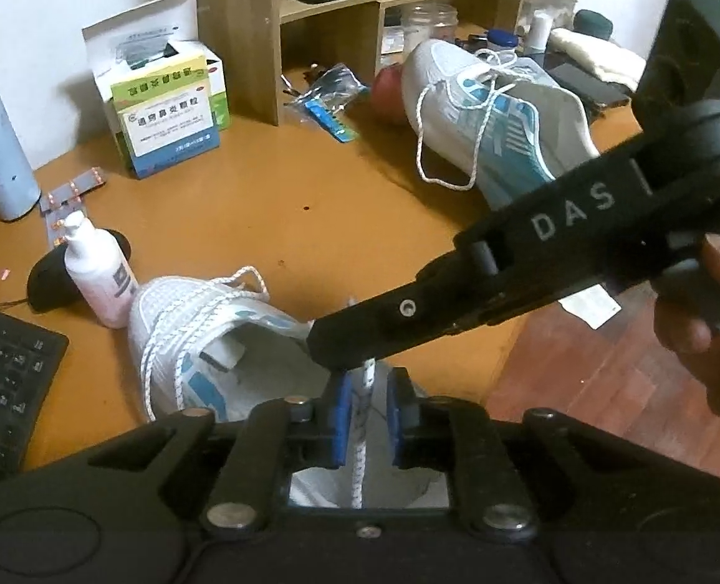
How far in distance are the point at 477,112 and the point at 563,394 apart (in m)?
0.998

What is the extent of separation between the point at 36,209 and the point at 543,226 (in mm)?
530

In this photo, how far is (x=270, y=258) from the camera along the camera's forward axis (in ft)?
1.309

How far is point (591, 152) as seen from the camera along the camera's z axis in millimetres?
376

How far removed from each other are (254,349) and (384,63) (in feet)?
1.382

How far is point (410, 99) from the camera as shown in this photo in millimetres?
438

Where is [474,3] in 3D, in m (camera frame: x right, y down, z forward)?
(0.209, -0.531, 0.718)

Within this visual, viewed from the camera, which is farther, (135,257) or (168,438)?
(135,257)

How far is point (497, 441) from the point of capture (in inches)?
3.13

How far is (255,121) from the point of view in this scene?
1.709 feet

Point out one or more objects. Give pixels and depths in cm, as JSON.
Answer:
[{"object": "black mouse", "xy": [49, 287], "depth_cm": 34.7}, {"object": "orange desk", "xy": [336, 206], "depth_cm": 43.8}, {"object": "white bottle", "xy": [102, 274], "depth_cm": 30.0}, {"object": "medicine box", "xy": [171, 119], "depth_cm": 42.3}]

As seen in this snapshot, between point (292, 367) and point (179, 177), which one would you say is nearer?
point (292, 367)

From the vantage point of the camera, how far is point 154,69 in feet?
1.232

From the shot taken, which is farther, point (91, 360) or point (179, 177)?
point (179, 177)

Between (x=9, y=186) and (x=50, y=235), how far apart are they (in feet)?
0.258

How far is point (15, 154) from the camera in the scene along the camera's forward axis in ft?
1.237

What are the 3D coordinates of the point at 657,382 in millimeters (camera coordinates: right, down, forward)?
(888, 282, 1167)

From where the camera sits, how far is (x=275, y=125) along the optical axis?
1.683ft
